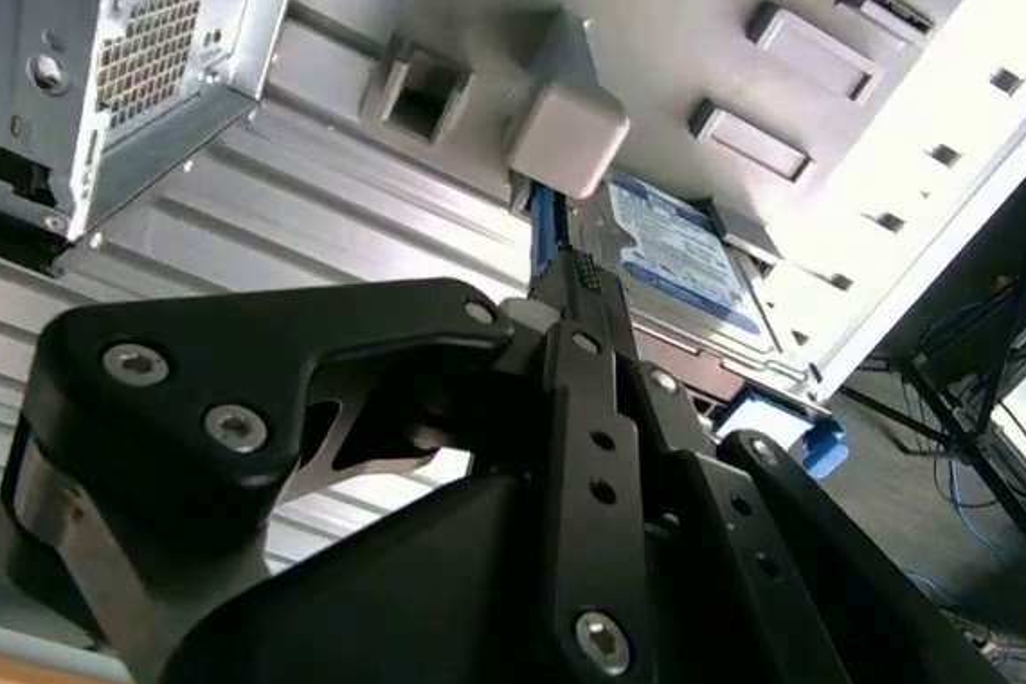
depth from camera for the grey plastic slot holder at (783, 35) The z-distance from the camera to the grey plastic slot holder at (783, 35) is 30.4 cm.
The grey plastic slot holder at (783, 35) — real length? Measured along its longest side, the grey plastic slot holder at (783, 35) is about 6.2 cm.
